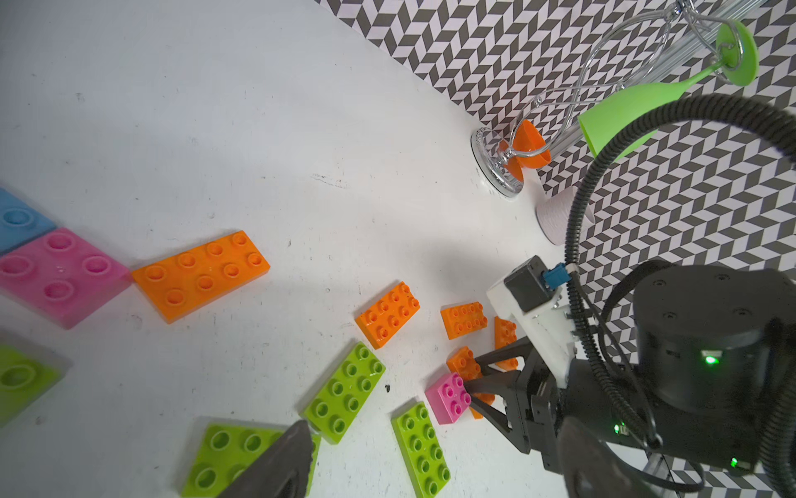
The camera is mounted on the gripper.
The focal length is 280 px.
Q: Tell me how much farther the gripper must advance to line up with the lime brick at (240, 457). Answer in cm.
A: approximately 3.1 cm
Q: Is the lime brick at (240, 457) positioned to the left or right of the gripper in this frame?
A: left
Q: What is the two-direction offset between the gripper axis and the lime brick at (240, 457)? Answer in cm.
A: left by 10.0 cm / down by 7.3 cm
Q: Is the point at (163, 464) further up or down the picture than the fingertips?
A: down
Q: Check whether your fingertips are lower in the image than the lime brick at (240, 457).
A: no
